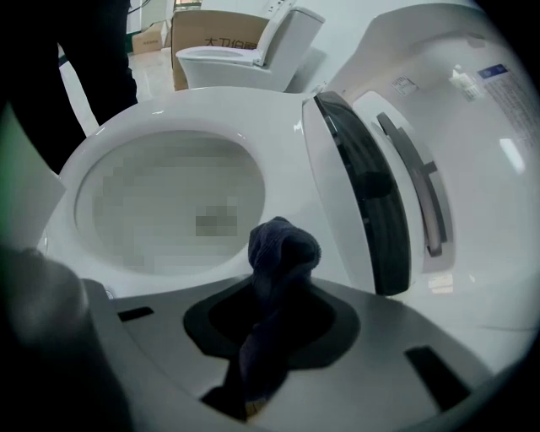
Find any toilet seat and give the pixel.
=> (278, 119)
How far is point (331, 144) to point (306, 193)? Answer in centimeters. Just the number.
=> 7.0
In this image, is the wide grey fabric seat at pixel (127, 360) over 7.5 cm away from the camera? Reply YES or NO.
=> no wide grey fabric seat visible
Quick one: depth of point (326, 107)? Answer in centimeters. Just the number.
=> 15.4
